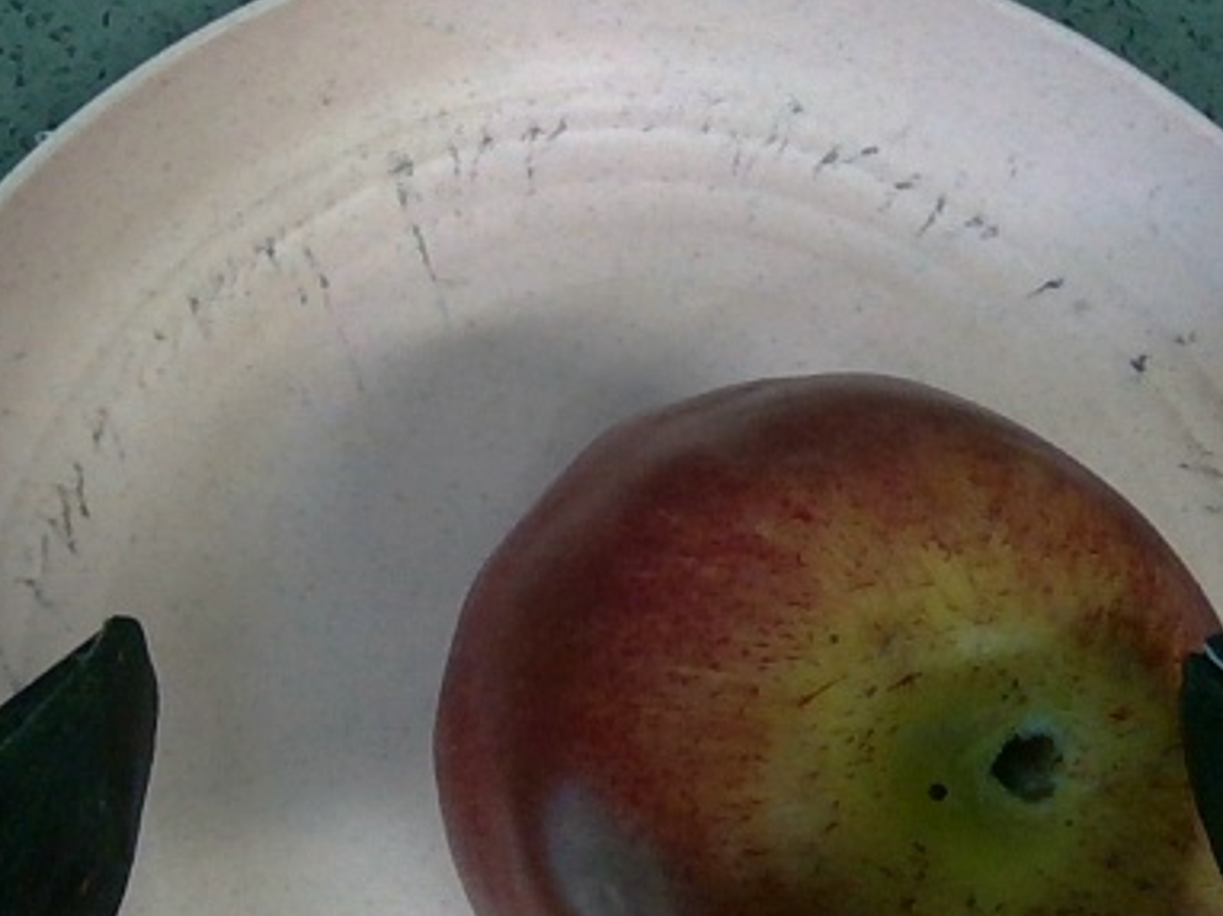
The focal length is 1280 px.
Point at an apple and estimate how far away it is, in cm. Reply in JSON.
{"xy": [830, 847], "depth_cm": 9.6}
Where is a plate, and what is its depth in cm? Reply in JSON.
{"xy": [232, 382], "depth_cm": 17.6}
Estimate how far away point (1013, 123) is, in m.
0.20
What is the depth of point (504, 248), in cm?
19.0
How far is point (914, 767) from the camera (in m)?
0.10
